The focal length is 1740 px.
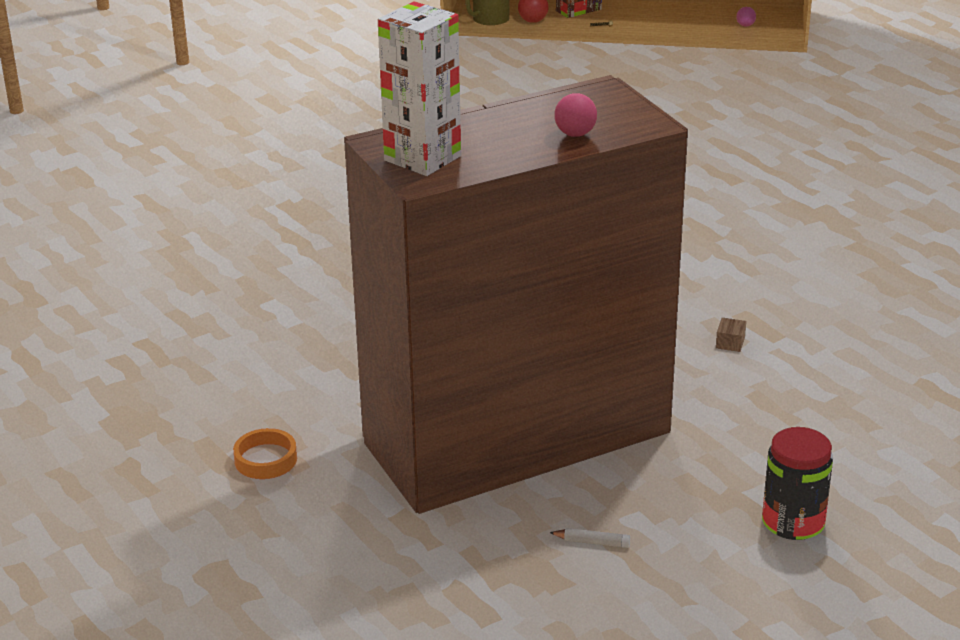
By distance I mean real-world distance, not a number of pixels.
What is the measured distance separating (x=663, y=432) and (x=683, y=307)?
1.172 ft

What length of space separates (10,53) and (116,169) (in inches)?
14.49

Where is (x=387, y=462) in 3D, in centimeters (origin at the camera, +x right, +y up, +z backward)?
(-13.3, -20.5, -250.0)

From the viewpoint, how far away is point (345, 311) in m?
2.885

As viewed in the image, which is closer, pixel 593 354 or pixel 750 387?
pixel 593 354

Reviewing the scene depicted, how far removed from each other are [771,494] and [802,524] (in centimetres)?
5.8

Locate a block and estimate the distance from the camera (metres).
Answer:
(730, 334), 2.757 metres

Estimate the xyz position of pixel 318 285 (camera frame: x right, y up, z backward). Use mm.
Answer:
(-274, 59, -2955)

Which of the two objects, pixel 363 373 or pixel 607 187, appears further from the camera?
pixel 363 373

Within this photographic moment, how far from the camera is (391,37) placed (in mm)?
2152

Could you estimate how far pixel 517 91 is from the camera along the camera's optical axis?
3.583m

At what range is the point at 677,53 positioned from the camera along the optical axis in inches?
146.86

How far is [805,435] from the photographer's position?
2.354m

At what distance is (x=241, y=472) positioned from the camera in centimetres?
252.1

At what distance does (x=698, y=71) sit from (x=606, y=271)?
138.4 centimetres

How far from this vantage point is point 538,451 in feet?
8.157

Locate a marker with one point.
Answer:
[593,537]

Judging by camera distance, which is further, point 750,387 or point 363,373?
point 750,387

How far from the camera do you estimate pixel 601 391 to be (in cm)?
248.5
